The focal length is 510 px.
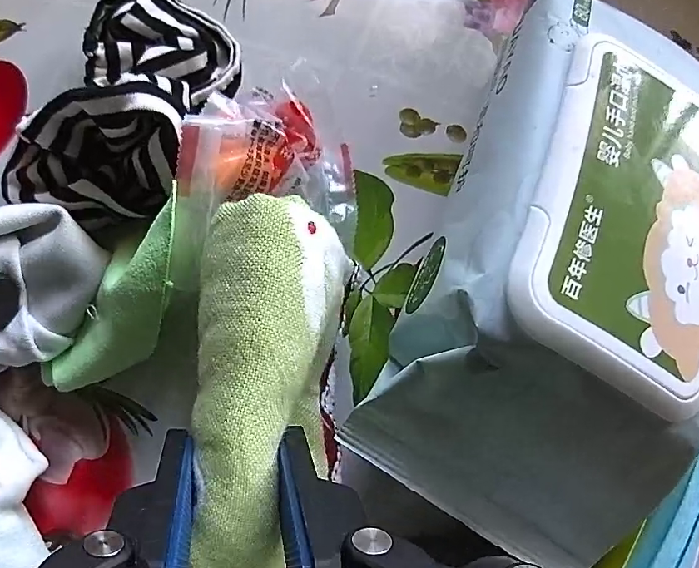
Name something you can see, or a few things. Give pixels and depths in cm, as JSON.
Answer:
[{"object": "green towel", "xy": [255, 346], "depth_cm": 10.7}]

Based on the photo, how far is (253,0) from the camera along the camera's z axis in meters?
0.199

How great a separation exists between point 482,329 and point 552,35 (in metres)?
0.091

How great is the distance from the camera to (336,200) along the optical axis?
0.505 ft

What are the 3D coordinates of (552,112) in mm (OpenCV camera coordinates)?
(55, -44, 123)

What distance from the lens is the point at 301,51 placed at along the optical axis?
0.633 feet

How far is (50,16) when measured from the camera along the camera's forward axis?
199 mm

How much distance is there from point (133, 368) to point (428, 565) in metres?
0.129

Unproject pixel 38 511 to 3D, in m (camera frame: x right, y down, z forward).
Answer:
(-0.115, 0.088, 0.154)

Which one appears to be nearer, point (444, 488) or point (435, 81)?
point (444, 488)

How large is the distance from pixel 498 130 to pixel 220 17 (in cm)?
13.3

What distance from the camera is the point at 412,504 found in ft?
0.525

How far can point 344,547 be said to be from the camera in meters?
0.078

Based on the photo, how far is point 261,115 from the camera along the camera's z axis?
0.141m

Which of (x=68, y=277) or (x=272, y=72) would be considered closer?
(x=68, y=277)

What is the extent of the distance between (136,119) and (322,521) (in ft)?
0.383

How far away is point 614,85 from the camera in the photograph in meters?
0.122

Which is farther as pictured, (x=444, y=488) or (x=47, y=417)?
(x=47, y=417)
